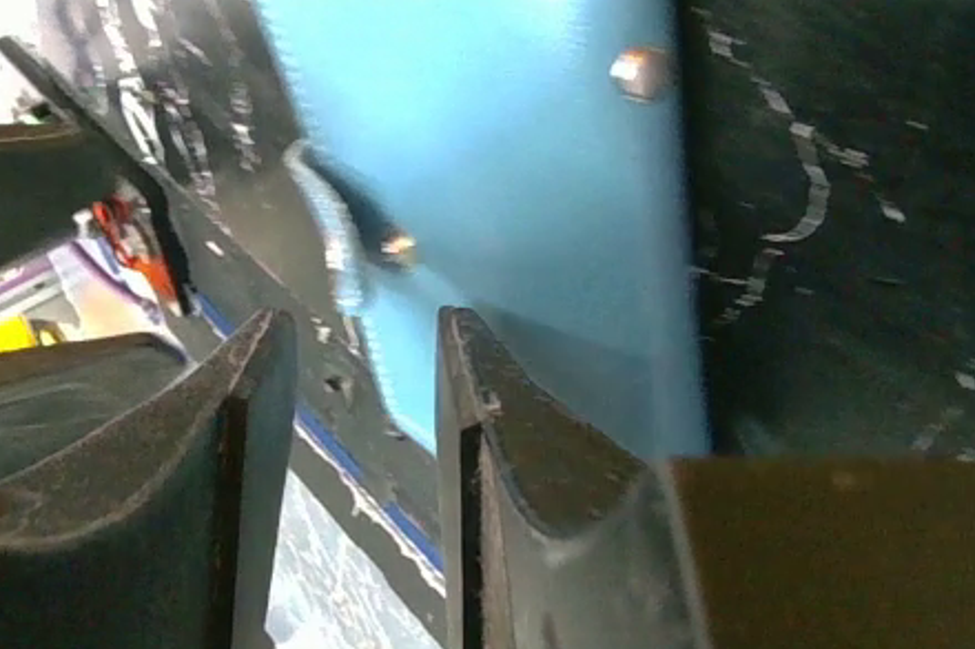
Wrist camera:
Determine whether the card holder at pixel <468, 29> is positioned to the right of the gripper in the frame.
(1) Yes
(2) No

(1)

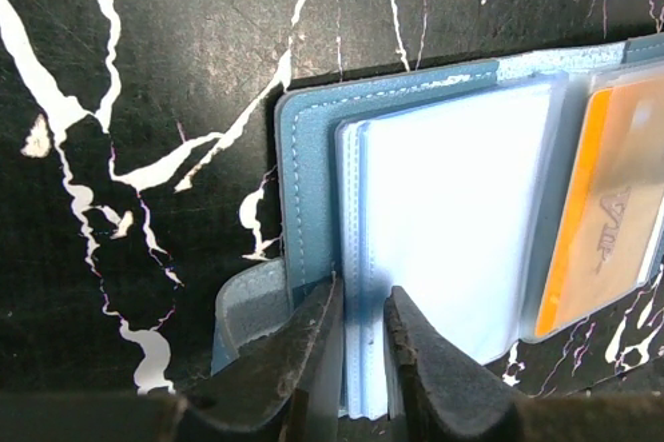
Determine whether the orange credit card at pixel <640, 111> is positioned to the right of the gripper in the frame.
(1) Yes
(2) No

(1)

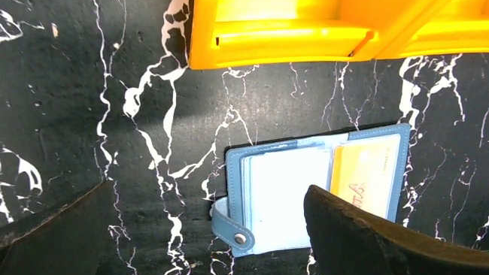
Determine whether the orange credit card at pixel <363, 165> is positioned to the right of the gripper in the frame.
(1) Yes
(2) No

(1)

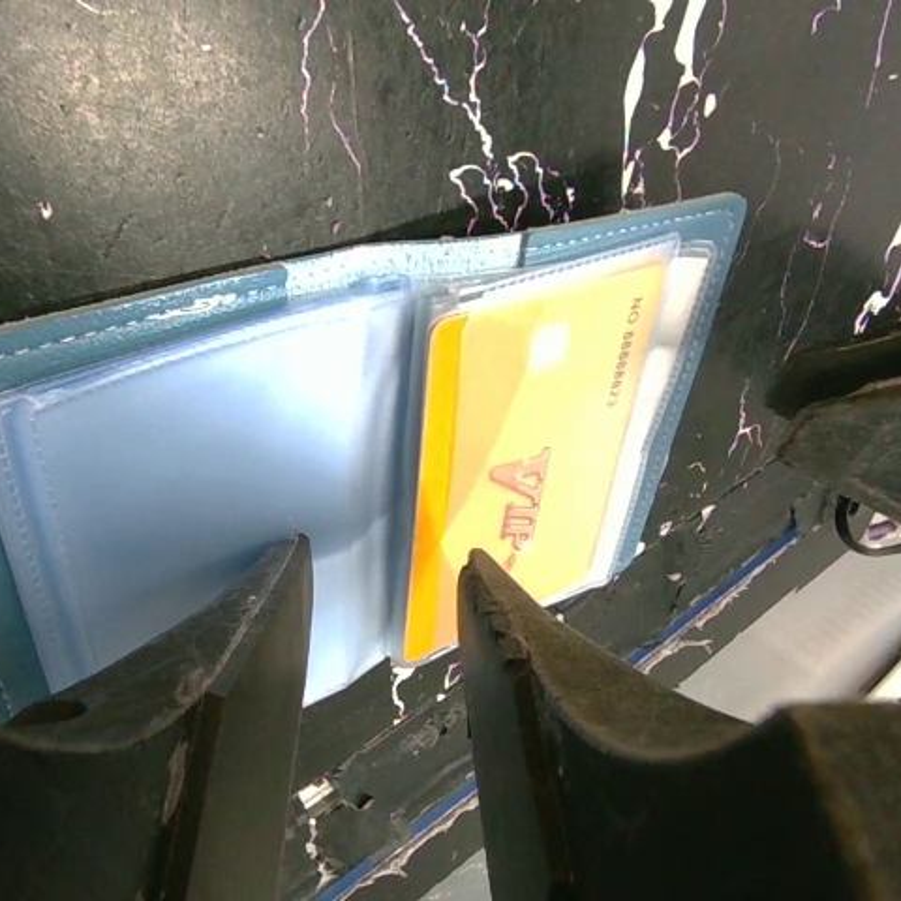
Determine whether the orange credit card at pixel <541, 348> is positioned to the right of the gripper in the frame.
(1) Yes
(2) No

(1)

